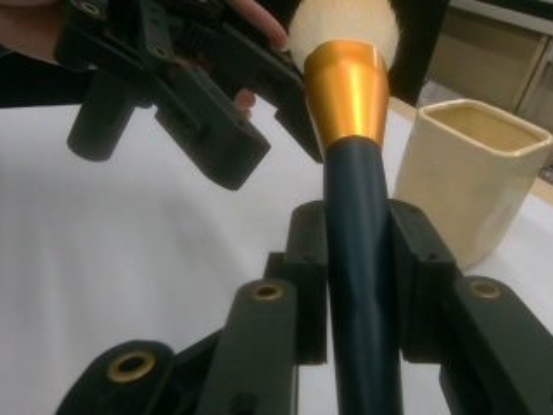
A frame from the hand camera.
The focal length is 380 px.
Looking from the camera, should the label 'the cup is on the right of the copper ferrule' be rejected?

No.

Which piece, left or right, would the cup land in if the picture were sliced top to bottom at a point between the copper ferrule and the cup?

Right.

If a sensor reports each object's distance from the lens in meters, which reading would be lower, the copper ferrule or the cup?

The copper ferrule.

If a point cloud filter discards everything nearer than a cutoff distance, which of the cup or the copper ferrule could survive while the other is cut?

The cup.

